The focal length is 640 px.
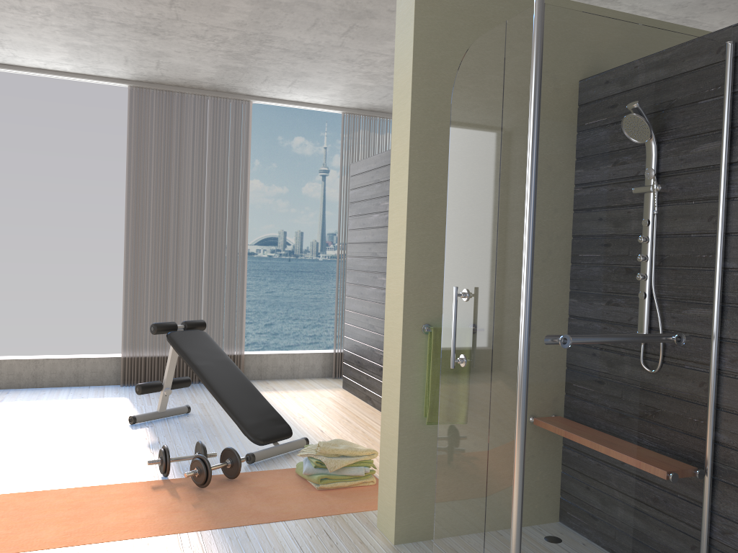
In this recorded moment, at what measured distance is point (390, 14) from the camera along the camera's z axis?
155 inches

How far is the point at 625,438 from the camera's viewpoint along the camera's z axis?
2164 mm

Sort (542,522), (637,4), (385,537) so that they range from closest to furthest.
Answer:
(542,522), (385,537), (637,4)

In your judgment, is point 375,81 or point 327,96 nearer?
point 375,81

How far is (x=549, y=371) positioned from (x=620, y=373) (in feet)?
0.94

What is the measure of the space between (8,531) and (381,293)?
10.3 ft

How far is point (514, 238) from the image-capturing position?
2057 millimetres

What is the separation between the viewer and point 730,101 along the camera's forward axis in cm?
228

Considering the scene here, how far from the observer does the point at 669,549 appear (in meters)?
2.26

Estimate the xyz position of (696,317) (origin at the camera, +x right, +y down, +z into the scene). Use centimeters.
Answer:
(116, 15, 226)

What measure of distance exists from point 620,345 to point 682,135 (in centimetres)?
76

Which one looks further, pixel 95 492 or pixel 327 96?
pixel 327 96

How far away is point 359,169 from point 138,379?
2.80 m

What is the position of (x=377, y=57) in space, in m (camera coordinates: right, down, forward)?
(0.06, -1.65, 4.82)

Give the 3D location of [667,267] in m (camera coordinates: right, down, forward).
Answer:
(1.03, -0.03, 2.20)

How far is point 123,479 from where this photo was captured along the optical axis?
137 inches

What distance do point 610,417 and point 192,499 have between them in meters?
2.13

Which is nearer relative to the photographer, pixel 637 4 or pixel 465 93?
pixel 465 93

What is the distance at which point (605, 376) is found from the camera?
6.96 feet

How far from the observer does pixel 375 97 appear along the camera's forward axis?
600cm

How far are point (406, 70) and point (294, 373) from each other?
4.26 metres

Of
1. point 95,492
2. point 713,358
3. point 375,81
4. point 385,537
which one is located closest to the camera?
point 713,358

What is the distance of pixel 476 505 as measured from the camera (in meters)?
2.23
